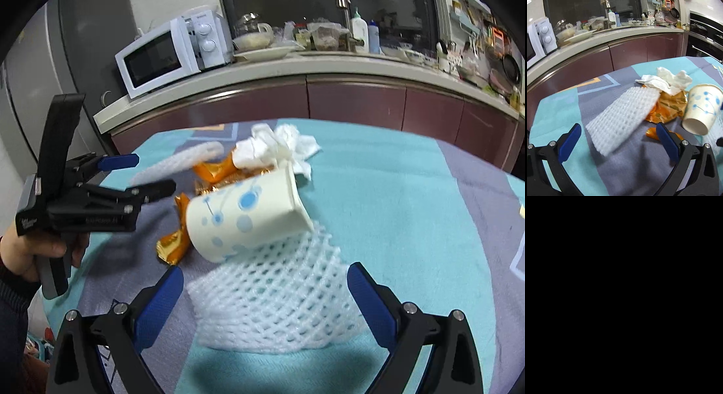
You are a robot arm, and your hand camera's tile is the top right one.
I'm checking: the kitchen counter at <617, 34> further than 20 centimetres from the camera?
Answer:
yes
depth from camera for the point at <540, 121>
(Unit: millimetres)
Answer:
163 millimetres
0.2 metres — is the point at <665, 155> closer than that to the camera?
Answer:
yes
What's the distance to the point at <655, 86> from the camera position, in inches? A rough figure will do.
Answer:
7 inches
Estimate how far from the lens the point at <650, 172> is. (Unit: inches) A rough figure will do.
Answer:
4 inches
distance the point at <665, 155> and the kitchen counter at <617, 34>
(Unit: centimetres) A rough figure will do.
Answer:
56 centimetres
